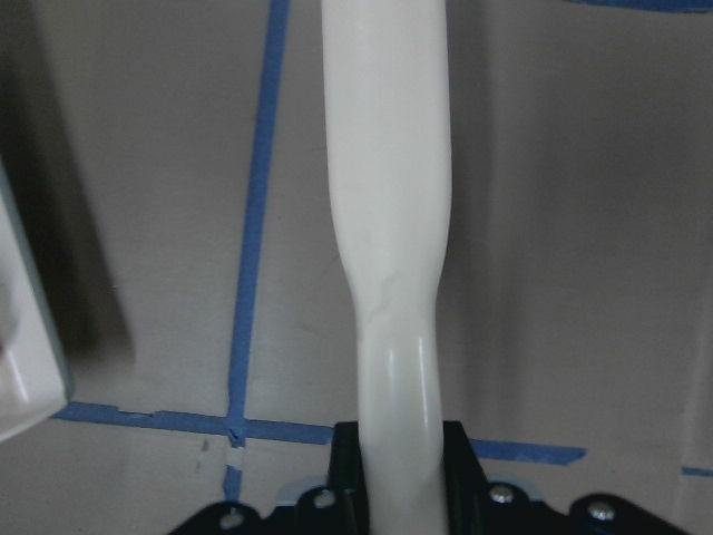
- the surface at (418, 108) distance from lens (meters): 0.14
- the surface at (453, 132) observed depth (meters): 0.27
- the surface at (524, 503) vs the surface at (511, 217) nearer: surface at (524, 503)
